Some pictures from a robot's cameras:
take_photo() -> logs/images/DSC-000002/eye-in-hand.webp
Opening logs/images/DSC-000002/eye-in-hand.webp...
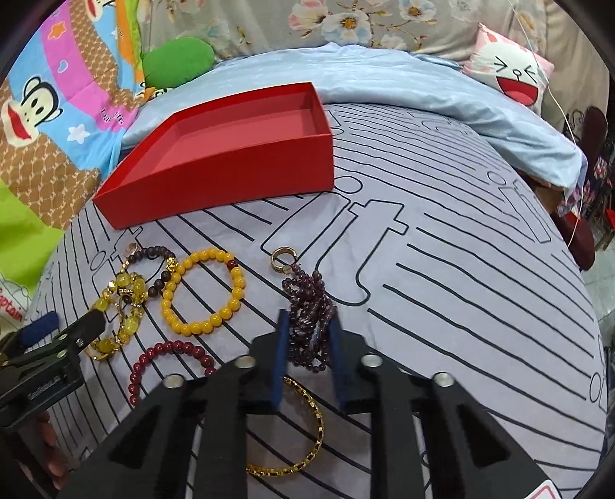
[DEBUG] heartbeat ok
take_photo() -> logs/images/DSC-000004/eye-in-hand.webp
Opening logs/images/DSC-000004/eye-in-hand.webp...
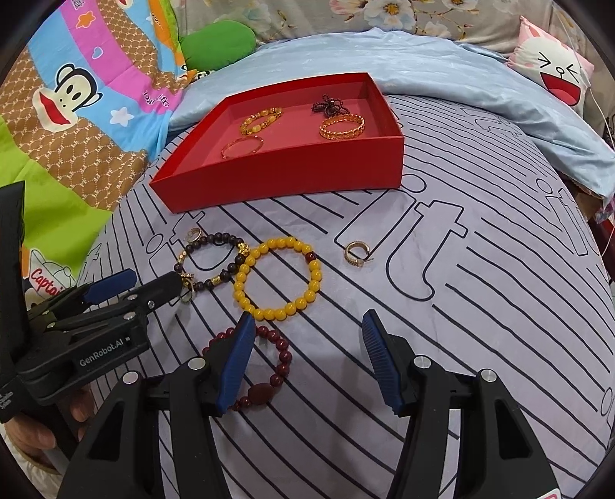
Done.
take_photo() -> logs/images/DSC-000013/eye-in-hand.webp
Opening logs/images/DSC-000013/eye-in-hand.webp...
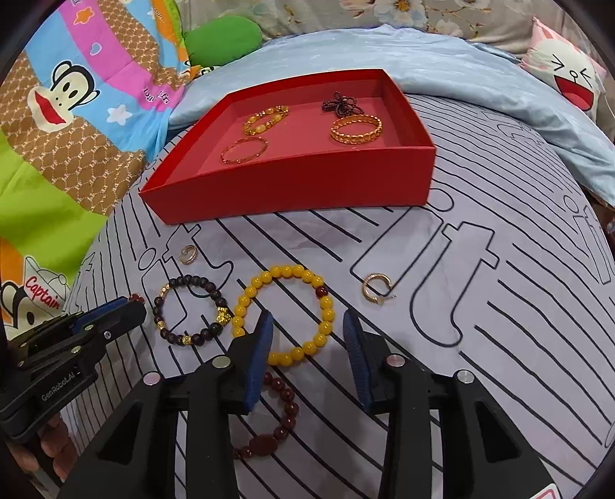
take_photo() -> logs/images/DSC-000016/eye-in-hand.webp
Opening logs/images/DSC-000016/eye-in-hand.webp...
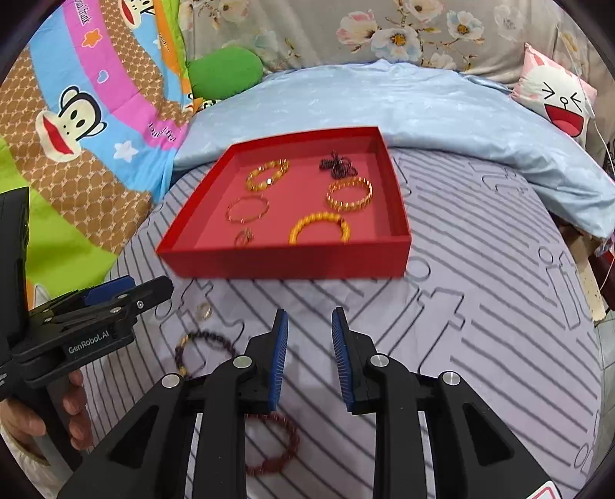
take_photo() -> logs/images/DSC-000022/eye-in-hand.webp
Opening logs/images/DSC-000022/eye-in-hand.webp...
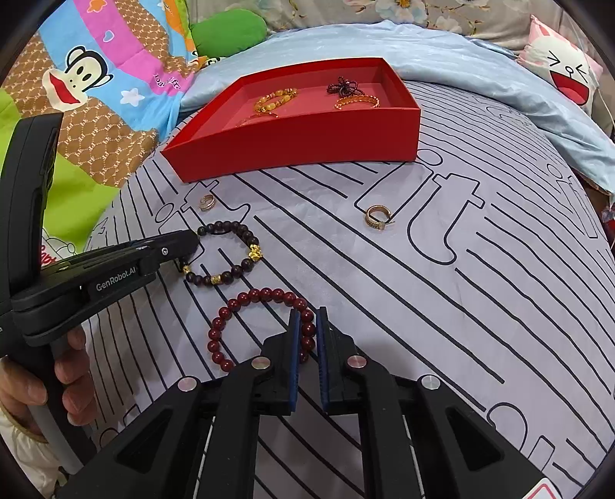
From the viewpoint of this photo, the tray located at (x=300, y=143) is 177 mm away.
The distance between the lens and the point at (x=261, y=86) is 322 mm.
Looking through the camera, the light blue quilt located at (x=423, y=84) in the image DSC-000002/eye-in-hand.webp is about 350 mm away.
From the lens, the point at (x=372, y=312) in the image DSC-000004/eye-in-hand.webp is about 112 mm away.
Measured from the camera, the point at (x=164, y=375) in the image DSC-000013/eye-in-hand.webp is 130 mm away.
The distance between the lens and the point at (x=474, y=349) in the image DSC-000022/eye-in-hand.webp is 99 mm.
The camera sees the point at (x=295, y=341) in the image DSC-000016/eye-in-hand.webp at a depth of 181 mm.
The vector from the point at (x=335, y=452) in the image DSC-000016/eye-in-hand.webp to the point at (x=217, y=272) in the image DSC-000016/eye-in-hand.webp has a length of 190 mm.
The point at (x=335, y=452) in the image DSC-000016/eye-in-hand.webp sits 122 mm from the camera.
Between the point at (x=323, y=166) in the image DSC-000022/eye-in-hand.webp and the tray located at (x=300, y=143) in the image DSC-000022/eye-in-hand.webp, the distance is 30 mm.
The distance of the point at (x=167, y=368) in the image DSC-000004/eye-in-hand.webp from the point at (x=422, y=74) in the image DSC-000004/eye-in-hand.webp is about 535 mm.
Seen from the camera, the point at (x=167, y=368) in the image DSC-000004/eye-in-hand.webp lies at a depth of 142 mm.
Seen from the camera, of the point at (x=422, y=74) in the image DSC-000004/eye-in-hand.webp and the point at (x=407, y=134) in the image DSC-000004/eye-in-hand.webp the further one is the point at (x=422, y=74) in the image DSC-000004/eye-in-hand.webp.
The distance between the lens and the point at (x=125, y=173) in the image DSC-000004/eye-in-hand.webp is 330 mm.
